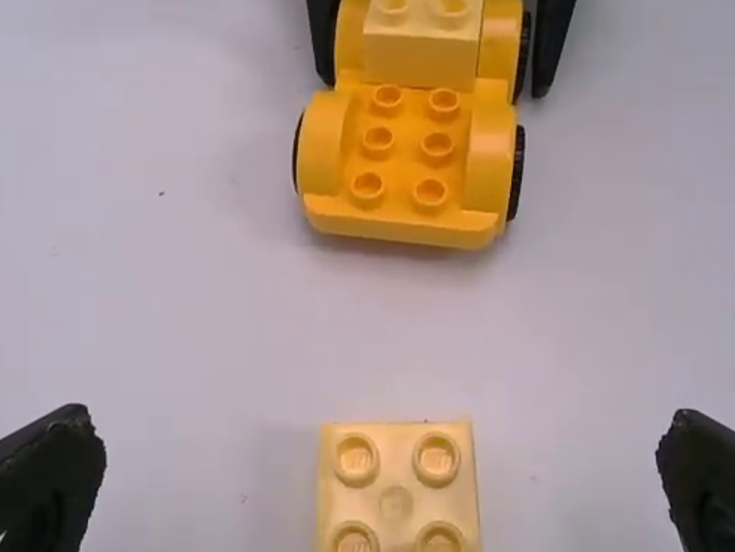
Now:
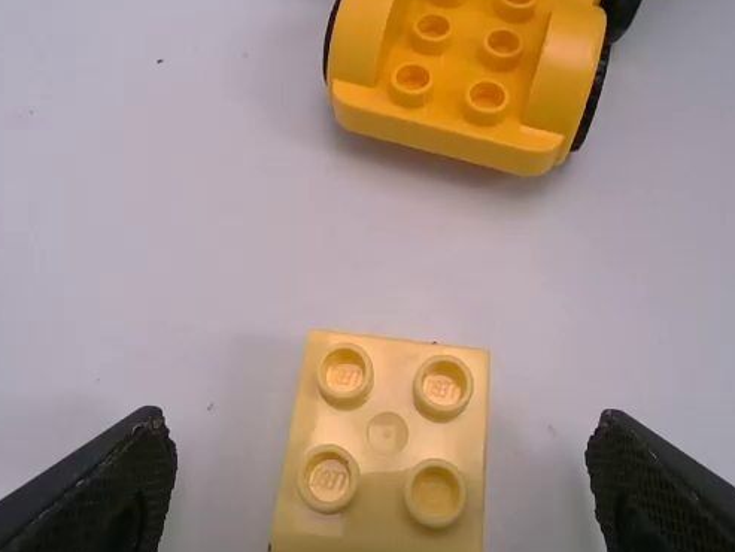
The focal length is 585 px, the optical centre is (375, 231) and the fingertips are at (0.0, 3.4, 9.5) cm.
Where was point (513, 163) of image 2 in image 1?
[461, 241]
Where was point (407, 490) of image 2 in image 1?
[418, 550]
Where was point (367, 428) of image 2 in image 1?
[379, 502]
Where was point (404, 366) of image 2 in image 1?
[403, 445]
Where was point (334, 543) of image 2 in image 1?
out of view
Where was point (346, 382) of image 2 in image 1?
[358, 465]
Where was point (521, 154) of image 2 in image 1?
[465, 233]
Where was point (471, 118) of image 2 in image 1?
[420, 210]
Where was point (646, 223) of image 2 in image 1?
[585, 272]
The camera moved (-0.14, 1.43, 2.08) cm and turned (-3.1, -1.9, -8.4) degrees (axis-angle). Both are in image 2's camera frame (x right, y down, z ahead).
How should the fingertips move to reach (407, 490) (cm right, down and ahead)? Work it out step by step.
In image 1: (418, 550)
Lens distortion: small, but the shift is too small to rely on once the turn is undone
Depth ≈ 8.5 cm
Right of the camera = (x − centre x) × depth ÷ focal length = (407 − 375) × 8.5 ÷ 585 = 0.5 cm
Down from the camera = (y − centre y) × depth ÷ focal length = (490 − 231) × 8.5 ÷ 585 = 3.8 cm
From the fingertips = (right, down, depth) − fingertips = (0.5, 3.8, 8.5) − (0.0, 3.4, 9.5) = (0.5, 0.4, -1.0) cm
Would closing now pinch that exact spot? yes
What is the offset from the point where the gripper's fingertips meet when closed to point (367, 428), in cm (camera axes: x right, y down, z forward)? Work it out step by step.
In image 1: (379, 502)
Lens distortion: small
Without the rotation = (379, 502) rotated by (3.1, 1.9, 8.4) degrees = (362, 464)
Shift in y = 464 − 428 = 36 px
Pixels from centre = 464 − 231 = 233 px
Depth = (focal length × move down − pixels from centre × move ahead) ÷ shift = (585 × 1.43 − 233 × 2.08) ÷ 36 = (836.55 − 484.64) ÷ 36 = 351.91 ÷ 36 = 9.8 cm
Right of the camera = (x − centre x) × depth ÷ focal length = (367 − 375) × 9.8 ÷ 585 = -0.1 cm
Down from the camera = (y − centre y) × depth ÷ focal length = (428 − 231) × 9.8 ÷ 585 = 3.3 cm
From the fingertips = (right, down, depth) − fingertips = (-0.1, 3.3, 9.8) − (0.0, 3.4, 9.5) = (-0.1, -0.1, 0.3) cm
Would closing now pinch that exact spot? yes
